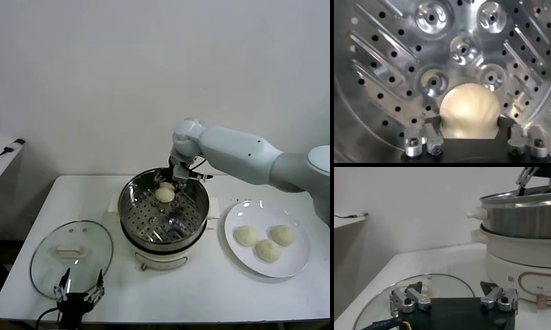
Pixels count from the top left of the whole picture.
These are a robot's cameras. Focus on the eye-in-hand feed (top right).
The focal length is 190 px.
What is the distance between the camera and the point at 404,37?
0.717 feet

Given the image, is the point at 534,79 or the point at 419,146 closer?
the point at 419,146

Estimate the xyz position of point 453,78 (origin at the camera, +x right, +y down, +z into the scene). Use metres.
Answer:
(0.015, -0.004, 0.239)

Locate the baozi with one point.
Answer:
[469, 107]

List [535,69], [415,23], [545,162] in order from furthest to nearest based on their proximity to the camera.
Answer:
1. [535,69]
2. [415,23]
3. [545,162]

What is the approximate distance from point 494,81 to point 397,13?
145mm

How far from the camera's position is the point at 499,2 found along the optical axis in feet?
0.736

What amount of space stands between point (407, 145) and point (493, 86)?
0.143 metres

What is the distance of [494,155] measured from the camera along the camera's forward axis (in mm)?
141

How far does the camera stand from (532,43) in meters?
0.242

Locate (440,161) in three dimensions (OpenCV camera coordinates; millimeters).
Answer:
(-1, 58, 138)

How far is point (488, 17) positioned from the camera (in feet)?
0.745

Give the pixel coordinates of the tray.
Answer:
(390, 56)

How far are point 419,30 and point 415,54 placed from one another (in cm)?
2.8

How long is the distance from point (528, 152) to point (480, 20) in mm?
157

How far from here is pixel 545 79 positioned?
24.8 cm

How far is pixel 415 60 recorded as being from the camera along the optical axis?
0.227 meters

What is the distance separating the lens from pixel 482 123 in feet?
0.728

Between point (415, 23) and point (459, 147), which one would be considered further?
point (415, 23)
